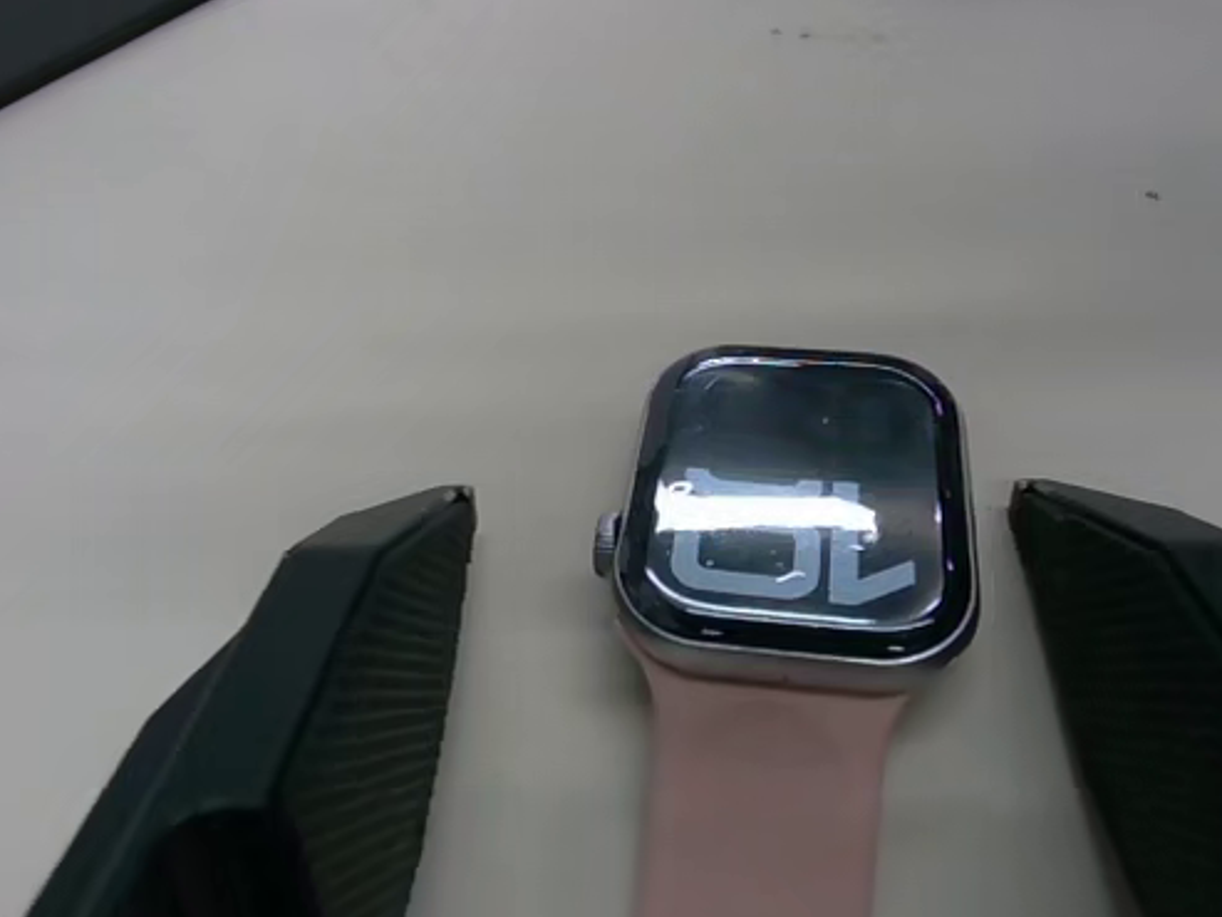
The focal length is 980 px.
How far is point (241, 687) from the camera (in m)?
0.061
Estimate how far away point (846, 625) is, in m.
0.081
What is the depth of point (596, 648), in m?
0.098
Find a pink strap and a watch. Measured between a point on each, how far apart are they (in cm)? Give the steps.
Pink strap: at (759, 858), depth ≈ 8.5 cm
Watch: at (786, 556), depth ≈ 8.5 cm
Gap in the image plane ≈ 2.7 cm
Depth gap = 8.5 - 8.5 = 0.0 cm
Total distance = √(gap in the image plane² + depth gap²) = √(2.7² + 0.0²) = 2.7 cm
